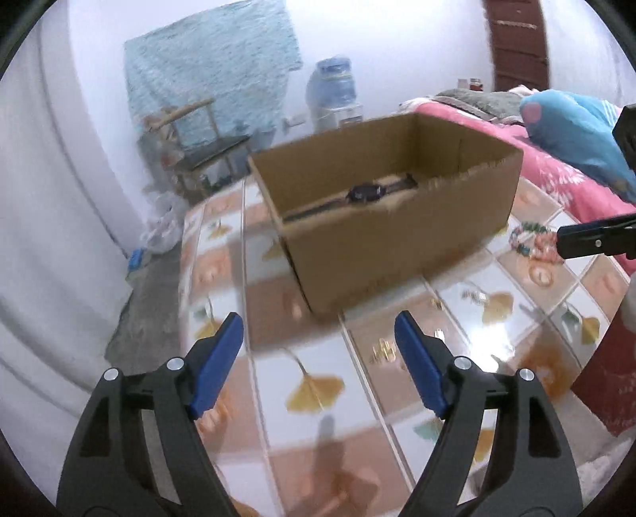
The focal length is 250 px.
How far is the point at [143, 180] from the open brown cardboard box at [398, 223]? Around 72in
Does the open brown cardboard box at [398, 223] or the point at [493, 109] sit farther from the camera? The point at [493, 109]
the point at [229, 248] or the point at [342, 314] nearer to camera The point at [342, 314]
